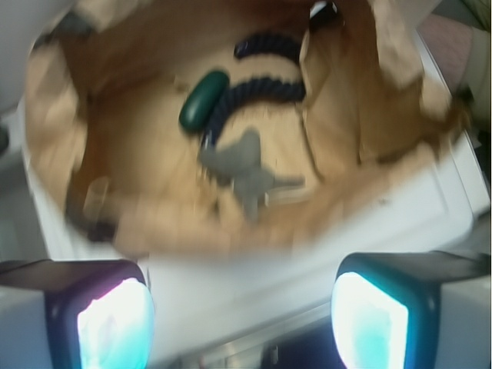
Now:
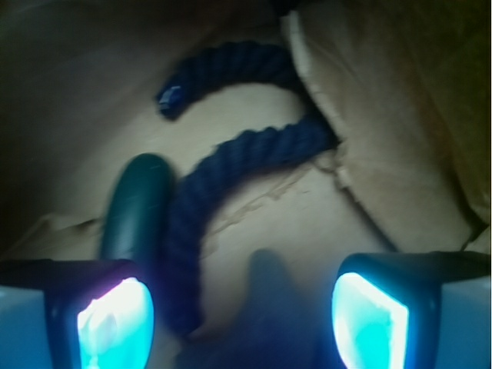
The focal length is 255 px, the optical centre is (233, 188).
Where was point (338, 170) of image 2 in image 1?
[302, 112]
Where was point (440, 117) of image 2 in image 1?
[359, 104]
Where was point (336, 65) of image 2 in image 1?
[327, 65]
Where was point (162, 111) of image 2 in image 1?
[235, 52]
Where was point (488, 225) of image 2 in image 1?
[364, 166]
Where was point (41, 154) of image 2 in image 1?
[176, 49]
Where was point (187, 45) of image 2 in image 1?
[260, 26]
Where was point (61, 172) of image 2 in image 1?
[180, 61]
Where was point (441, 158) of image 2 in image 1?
[357, 128]
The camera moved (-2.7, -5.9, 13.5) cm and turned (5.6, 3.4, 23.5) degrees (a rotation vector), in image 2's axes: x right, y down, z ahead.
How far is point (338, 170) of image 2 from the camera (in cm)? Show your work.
Same point in image 1: (302, 112)
Lens distortion: small
Corrected for the turn = (302, 112) rotated by (-5.6, -3.4, -23.5) degrees = (255, 121)
Shift in x = 255 - 338 = -83 px
Pixels from centre = 255 - 233 = 22 px
Depth = (focal length * move right - pixels from centre * move ahead) / shift = (255 * (-2.7) - 22 * 13.5) / (-83) = (-688.5 - 297) / (-83) = -985.5 / (-83) = 11.9 cm
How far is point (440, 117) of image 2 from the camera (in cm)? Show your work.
Same point in image 1: (359, 104)
Lens distortion: too large to triangulate
Depth: about 10.6 cm
